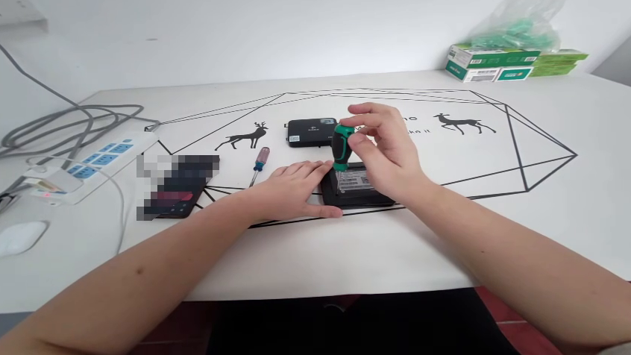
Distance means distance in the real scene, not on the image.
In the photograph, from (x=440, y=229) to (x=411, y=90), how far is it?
0.550 metres

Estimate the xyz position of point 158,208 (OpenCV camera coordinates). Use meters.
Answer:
(-0.239, 0.060, 0.359)

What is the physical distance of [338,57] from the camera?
0.984 meters

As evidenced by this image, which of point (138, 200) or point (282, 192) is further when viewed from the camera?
point (138, 200)

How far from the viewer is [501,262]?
0.785 ft

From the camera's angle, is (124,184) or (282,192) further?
(124,184)

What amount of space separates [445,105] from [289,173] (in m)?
0.488

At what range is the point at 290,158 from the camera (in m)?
0.444

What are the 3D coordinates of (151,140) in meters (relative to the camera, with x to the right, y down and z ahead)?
(-0.369, -0.112, 0.510)

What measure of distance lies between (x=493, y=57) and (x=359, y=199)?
692mm

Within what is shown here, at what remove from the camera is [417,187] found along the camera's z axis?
243mm

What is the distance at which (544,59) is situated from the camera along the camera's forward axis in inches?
25.13

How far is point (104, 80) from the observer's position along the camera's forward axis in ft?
2.359

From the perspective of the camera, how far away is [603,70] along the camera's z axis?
790 mm

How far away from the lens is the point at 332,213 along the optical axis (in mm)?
334

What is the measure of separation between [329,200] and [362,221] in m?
0.057

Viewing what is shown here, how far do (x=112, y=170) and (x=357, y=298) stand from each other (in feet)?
2.337

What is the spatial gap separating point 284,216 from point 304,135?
23.2 cm

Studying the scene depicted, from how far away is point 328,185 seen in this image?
367 millimetres

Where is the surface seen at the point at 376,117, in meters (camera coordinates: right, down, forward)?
(0.059, -0.078, 0.222)
